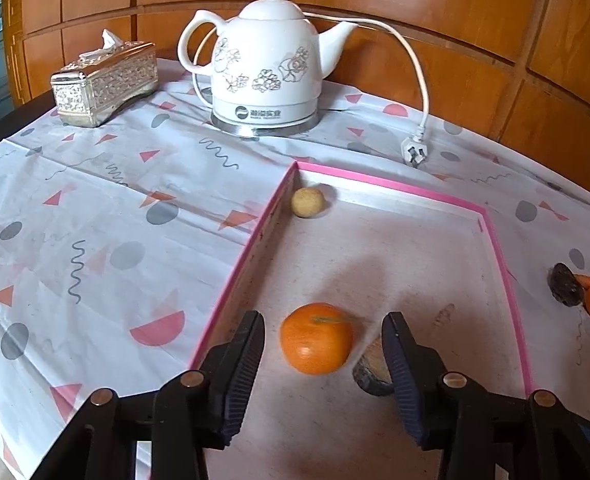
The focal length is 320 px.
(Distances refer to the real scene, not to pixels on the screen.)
Please give distance of pixel (269, 406) from pixel (64, 179). Reply in plain English.
Straight-line distance, pixel (269, 406) to pixel (64, 179): 33.4 centimetres.
Please give distance of pixel (214, 115) from pixel (378, 435). Reply in plain English.
Straight-line distance, pixel (214, 115) to pixel (378, 435): 40.3 centimetres.
Please give distance of pixel (478, 252) from pixel (371, 215). Reply in plain English.
Straight-line distance, pixel (478, 252) to pixel (371, 215): 10.4 centimetres.
Could you estimate how far pixel (522, 81) is from the camera? Reply in plain English.
By my estimate, pixel (522, 81) is 34.1 centimetres from the camera.
Quick one: depth of pixel (371, 215)? Reply in plain English.
In this image, the depth of pixel (371, 215) is roughly 27.5 centimetres.
Distance to pixel (64, 179) exceeds distance to pixel (378, 435) by how much? Reply in plain English.
Compared with pixel (378, 435), pixel (64, 179) is farther from the lens by 15.1 centimetres.
Of the two, pixel (269, 406) and pixel (478, 252), which is closest to the camera? Reply in plain English.
In the depth comparison of pixel (269, 406) and pixel (478, 252), the closer one is pixel (269, 406).
How far into the scene is pixel (214, 115), counting from the camera? Reply in plain English.
The z-distance from the camera to pixel (214, 115) is 39.5 centimetres.
